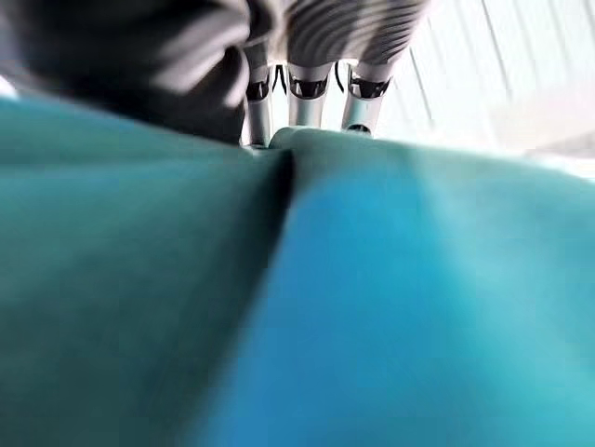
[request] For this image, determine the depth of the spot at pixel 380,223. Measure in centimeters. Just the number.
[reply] 6.2
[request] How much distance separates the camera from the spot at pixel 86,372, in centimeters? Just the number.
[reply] 5.0
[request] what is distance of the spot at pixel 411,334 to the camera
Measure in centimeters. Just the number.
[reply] 5.4
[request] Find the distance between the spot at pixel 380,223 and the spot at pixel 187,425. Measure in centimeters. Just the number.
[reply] 6.0
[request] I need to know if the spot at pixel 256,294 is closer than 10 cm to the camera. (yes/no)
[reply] Yes.
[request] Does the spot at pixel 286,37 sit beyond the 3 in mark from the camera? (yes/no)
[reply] Yes.
